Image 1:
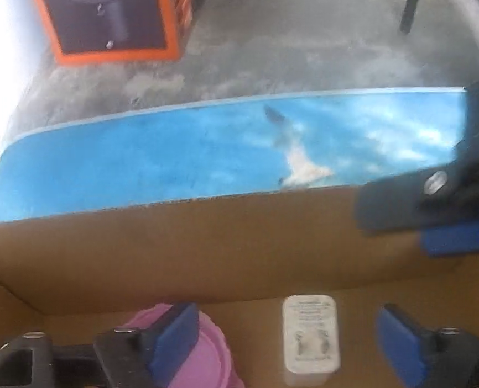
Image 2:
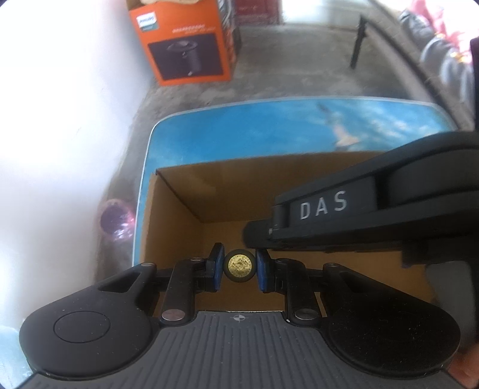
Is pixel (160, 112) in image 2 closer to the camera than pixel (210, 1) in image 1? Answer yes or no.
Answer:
yes
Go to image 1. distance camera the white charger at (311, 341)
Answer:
212 mm
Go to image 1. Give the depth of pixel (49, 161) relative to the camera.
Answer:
359 mm
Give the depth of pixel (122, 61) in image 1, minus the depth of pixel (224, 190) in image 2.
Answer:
995 mm
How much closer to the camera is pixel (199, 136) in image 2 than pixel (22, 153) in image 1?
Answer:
58 mm
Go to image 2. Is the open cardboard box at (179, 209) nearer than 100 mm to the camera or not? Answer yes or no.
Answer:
no
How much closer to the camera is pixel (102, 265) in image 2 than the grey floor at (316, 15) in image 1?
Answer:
561 mm
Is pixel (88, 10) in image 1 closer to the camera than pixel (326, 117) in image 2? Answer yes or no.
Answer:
no
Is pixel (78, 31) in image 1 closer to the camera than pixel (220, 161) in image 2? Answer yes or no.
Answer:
no
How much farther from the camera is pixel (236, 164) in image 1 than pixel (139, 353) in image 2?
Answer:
295 mm
